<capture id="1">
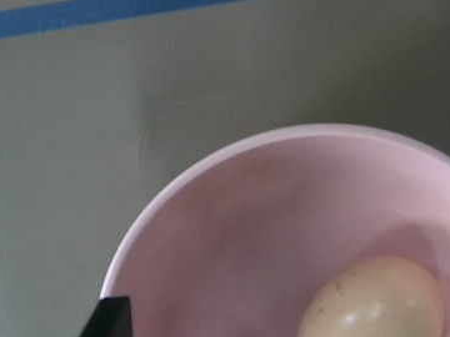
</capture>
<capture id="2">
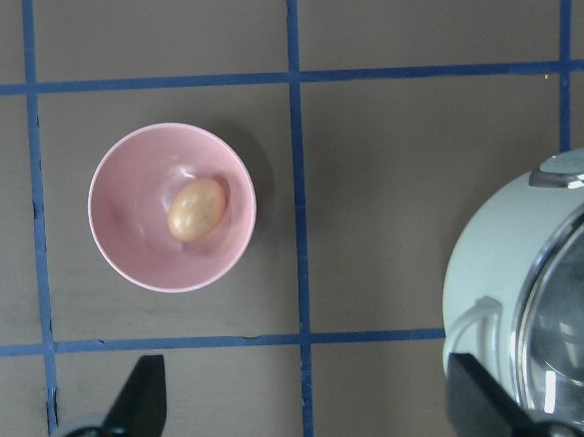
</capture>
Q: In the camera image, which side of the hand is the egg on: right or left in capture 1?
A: right
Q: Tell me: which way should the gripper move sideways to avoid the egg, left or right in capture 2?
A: right
